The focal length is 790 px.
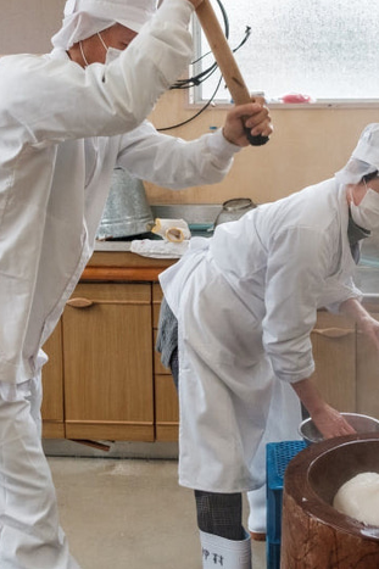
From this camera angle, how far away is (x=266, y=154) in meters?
3.56

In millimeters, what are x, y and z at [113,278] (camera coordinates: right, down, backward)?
(-293, -27, -3076)

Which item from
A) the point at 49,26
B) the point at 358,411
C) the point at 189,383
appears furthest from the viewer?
the point at 49,26

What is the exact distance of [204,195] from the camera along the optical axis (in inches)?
143

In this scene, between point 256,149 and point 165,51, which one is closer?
point 165,51

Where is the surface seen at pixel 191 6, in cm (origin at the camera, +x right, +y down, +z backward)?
(0, -53, -145)

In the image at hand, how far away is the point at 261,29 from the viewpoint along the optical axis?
355 centimetres

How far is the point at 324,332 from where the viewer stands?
299 cm

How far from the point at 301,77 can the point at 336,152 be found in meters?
0.40

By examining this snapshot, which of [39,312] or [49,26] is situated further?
[49,26]

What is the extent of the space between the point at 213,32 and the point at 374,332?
1078mm

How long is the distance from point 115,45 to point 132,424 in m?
1.86

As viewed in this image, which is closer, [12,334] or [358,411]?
[12,334]

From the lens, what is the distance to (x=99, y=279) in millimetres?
3091

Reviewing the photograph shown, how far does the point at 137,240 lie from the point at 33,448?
5.22ft

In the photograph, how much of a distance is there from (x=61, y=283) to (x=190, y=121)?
201 cm

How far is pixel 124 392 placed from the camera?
10.4 ft

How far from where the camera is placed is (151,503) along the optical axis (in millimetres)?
2966

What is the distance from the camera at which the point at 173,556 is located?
263cm

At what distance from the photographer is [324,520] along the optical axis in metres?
1.39

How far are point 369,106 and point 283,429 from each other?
1.70 metres

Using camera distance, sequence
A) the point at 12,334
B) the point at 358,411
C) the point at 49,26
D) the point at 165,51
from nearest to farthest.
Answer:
the point at 165,51, the point at 12,334, the point at 358,411, the point at 49,26

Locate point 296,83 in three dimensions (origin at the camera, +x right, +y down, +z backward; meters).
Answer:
(0.50, -0.94, -3.58)
